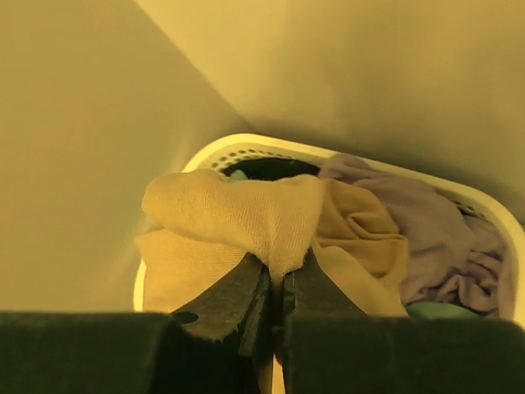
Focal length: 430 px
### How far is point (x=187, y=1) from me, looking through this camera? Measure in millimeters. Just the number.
318

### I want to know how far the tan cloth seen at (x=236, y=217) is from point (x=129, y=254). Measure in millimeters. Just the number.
369

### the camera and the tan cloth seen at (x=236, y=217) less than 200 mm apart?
yes

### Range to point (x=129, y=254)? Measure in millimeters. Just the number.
460

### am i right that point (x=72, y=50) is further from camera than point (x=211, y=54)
no

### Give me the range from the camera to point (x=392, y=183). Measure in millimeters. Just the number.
356

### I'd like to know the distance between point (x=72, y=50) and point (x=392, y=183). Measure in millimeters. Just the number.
274

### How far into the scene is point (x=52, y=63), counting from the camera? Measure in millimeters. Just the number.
323

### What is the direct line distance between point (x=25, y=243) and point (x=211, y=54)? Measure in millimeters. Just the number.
223

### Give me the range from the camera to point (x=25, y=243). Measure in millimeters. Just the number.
356

